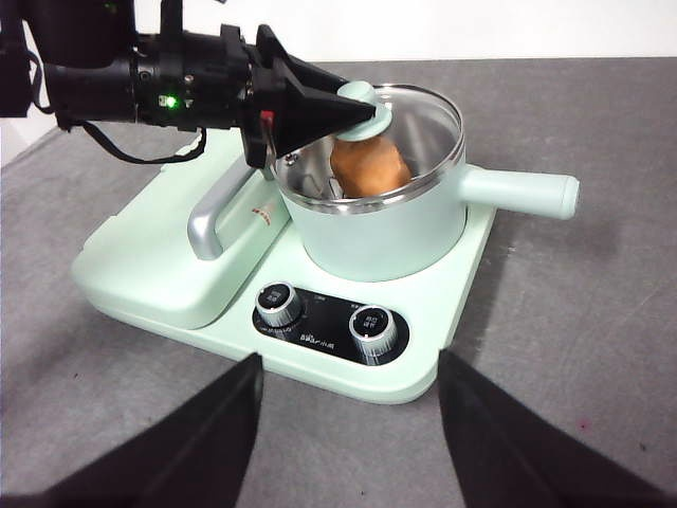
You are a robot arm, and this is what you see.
Would the gripper still be short of the pot handle at [544, 195] after advancing 10 cm in the direction it points? Answer in JSON.
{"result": true}

lateral delta fingertips to the pot handle at [544, 195]
Report lengths in centimeters. Round it. Answer in JSON. Positive means right.
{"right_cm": 14}

